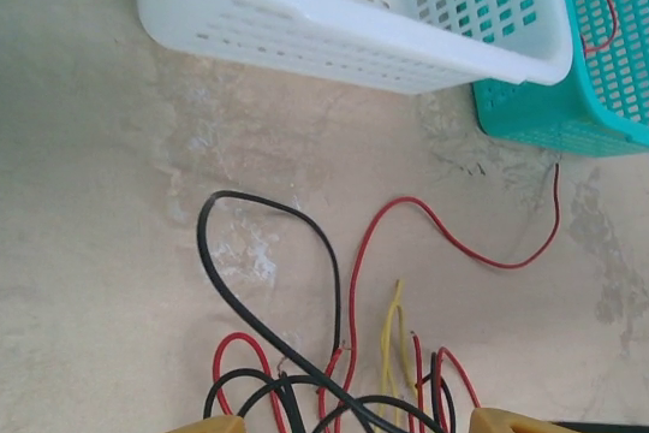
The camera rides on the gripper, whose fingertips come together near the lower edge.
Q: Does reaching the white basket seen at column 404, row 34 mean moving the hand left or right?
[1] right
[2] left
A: [1] right
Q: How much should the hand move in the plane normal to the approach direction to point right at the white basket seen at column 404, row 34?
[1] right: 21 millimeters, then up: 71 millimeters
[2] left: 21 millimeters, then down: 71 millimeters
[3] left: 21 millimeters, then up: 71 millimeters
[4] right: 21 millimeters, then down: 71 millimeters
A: [1] right: 21 millimeters, then up: 71 millimeters
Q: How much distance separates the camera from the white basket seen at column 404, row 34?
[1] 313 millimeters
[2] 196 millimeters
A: [2] 196 millimeters
